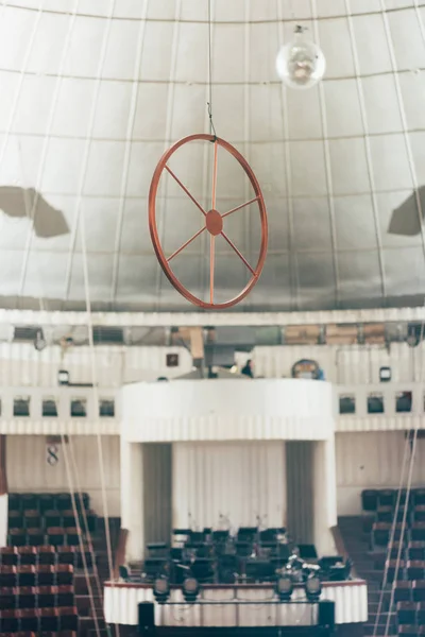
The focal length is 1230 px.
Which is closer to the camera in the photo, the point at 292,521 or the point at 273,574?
the point at 273,574

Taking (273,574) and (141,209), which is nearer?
(273,574)

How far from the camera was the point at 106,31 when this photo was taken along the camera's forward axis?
27250 millimetres

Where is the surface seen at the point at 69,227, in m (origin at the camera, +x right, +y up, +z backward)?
(-3.42, 2.18, -29.44)

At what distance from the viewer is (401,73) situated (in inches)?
1092

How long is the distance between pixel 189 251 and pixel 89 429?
4.99 meters

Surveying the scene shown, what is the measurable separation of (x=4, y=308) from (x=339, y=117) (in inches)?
366

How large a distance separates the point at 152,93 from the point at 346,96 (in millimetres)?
4456

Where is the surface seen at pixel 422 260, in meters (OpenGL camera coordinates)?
(5.09, 1.40, -29.78)

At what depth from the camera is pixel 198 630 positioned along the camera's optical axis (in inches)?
953

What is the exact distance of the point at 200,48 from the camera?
2753 centimetres

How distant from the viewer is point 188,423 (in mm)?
26109

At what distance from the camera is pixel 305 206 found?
29562mm

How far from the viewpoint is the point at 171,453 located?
29438mm

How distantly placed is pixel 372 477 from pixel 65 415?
7861 millimetres

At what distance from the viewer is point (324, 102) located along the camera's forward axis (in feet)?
92.8

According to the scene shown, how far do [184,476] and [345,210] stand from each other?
760 centimetres

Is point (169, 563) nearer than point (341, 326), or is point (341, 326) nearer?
point (169, 563)

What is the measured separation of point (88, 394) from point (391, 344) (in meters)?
7.50

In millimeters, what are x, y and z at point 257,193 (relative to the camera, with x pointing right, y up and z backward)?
(577, 1595, -15703)

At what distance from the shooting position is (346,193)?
29297 millimetres
